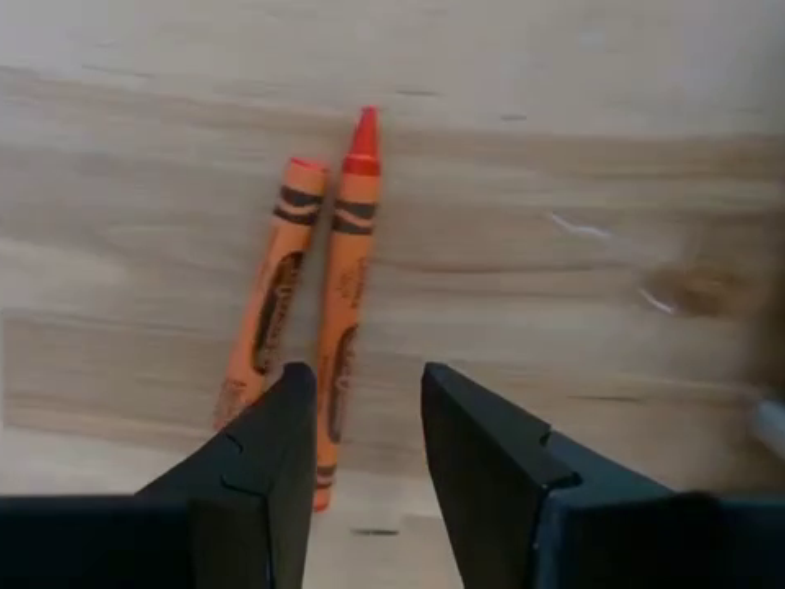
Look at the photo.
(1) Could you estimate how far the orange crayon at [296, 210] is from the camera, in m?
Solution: approx. 0.110 metres
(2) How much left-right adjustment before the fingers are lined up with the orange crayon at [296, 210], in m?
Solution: left 0.017 metres
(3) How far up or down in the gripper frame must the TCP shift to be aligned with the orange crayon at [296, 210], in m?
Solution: up 0.034 metres
